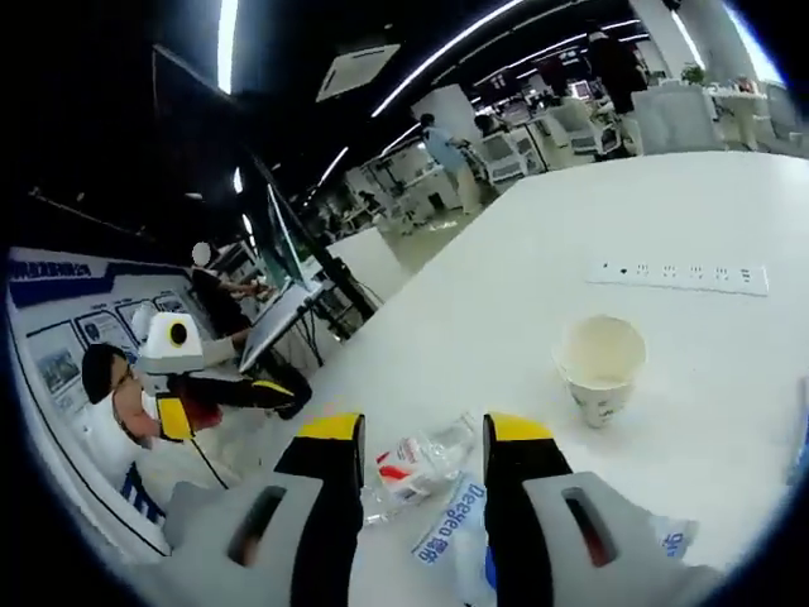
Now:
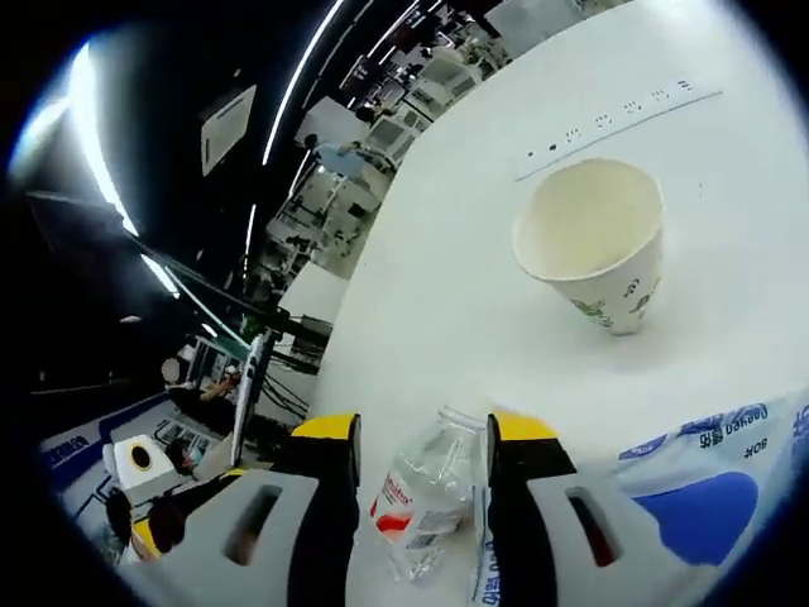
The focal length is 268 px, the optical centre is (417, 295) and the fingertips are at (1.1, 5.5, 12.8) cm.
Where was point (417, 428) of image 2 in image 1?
[425, 423]
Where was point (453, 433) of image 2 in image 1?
[459, 432]
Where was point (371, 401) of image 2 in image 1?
[386, 384]
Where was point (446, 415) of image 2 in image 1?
[465, 419]
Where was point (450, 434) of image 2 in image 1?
[457, 432]
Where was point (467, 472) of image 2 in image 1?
[460, 460]
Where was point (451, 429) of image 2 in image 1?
[459, 429]
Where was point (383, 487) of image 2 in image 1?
[398, 446]
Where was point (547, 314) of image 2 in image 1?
[553, 389]
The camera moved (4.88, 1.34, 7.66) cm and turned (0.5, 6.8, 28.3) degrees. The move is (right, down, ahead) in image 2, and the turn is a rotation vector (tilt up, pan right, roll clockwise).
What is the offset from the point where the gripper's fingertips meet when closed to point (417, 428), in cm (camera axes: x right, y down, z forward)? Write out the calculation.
In image 1: (425, 423)
Lens distortion: too large to triangulate
Estimated depth: about 22.5 cm
Right of the camera: about 0.0 cm
Down from the camera: about 12.3 cm
From the fingertips = (right, down, depth) - fingertips = (0.0, 12.3, 22.5) - (1.1, 5.5, 12.8) = (-1.1, 6.8, 9.7) cm
Would the fingertips close on that exact spot? no
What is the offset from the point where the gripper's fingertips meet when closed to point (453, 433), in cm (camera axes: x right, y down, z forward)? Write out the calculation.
In image 1: (459, 432)
Lens distortion: too large to triangulate
Estimated depth: about 14.7 cm
Right of the camera: about 2.2 cm
Down from the camera: about 8.5 cm
From the fingertips = (right, down, depth) - fingertips = (2.2, 8.5, 14.7) - (1.1, 5.5, 12.8) = (1.1, 3.0, 1.9) cm
Would the fingertips close on that exact spot? no
